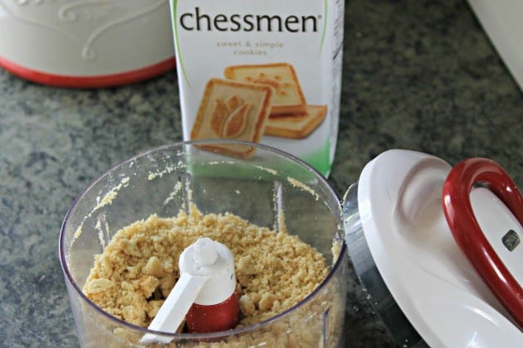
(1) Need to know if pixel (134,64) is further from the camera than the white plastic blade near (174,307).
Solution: Yes
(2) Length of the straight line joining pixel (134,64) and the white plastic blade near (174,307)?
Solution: 242 mm
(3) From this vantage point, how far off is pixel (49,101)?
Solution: 782 mm
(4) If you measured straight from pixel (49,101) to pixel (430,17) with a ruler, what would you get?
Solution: 243 mm
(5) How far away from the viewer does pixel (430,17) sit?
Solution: 836 mm
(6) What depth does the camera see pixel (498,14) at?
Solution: 791 mm
